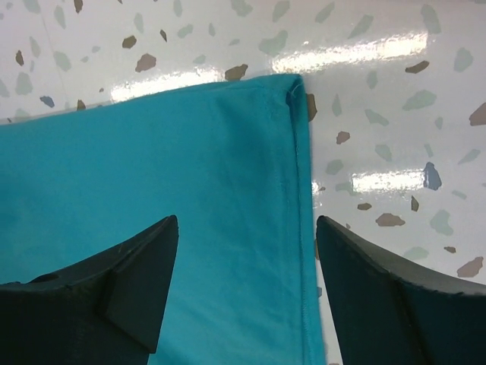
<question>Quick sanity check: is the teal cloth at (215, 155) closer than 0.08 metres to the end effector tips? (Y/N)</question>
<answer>N</answer>
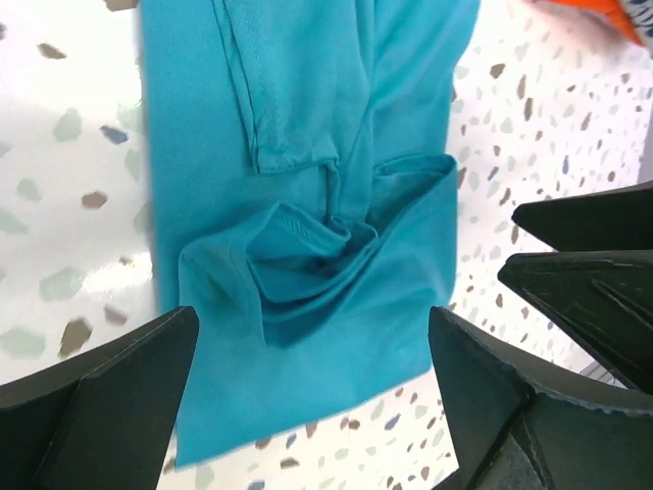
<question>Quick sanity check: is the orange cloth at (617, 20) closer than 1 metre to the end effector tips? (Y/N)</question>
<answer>Y</answer>
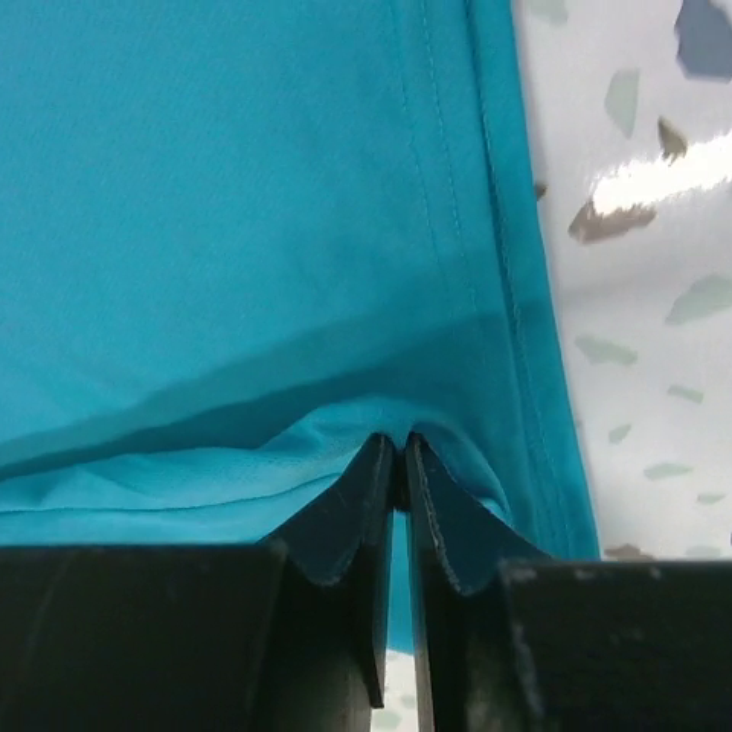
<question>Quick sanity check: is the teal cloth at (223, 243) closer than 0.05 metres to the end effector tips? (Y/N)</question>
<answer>N</answer>
